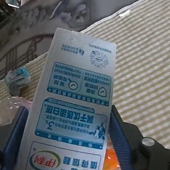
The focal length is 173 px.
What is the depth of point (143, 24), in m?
0.302
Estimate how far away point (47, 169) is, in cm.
8.6
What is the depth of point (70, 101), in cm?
10.7
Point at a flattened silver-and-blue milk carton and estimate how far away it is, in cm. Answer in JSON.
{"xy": [71, 114], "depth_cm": 10.3}
